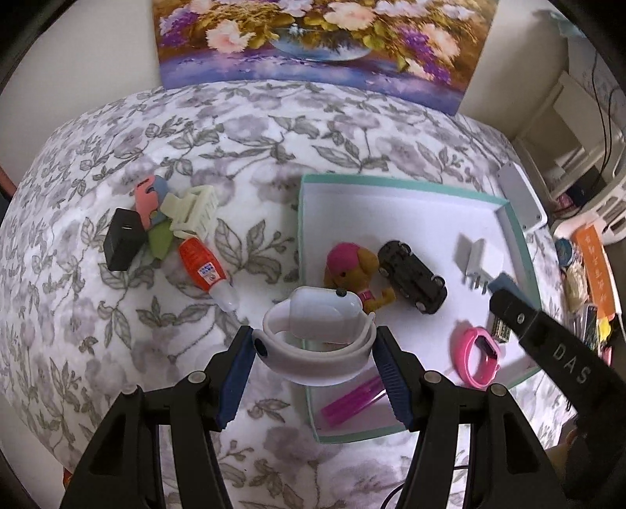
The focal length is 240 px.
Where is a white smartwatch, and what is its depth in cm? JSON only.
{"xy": [320, 315], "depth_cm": 12.5}
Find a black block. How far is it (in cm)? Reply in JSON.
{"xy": [127, 235], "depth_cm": 17.0}
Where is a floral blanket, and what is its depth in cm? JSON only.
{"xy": [118, 315], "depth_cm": 18.2}
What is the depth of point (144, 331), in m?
0.181
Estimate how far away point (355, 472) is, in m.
0.155
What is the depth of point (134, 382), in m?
0.163
